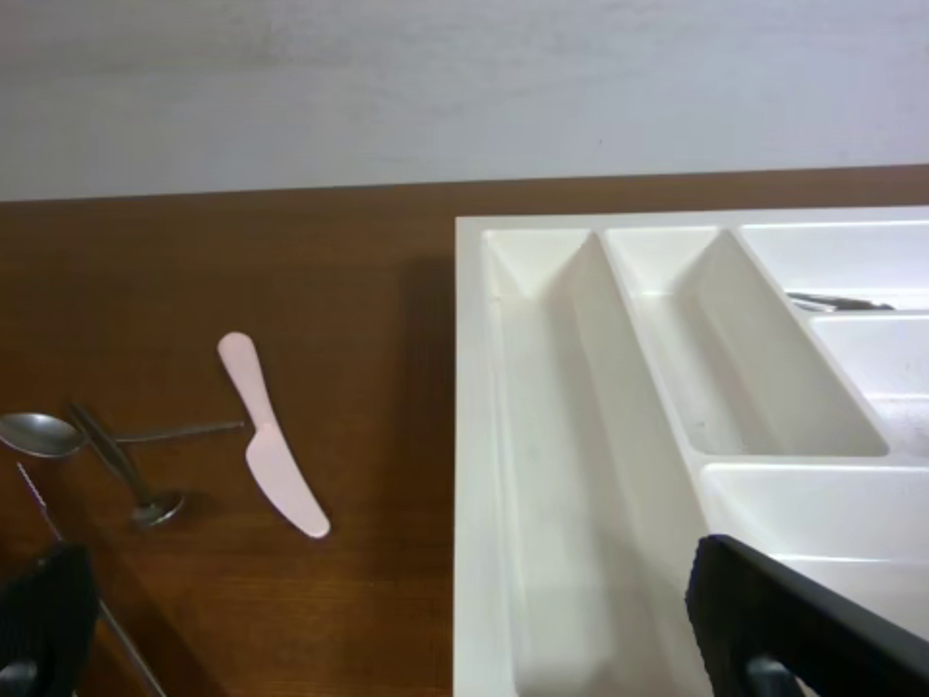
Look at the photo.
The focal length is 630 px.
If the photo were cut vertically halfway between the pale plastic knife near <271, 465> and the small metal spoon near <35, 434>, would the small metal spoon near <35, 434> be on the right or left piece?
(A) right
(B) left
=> B
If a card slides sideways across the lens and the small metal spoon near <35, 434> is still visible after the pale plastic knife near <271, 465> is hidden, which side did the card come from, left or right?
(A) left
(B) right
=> B
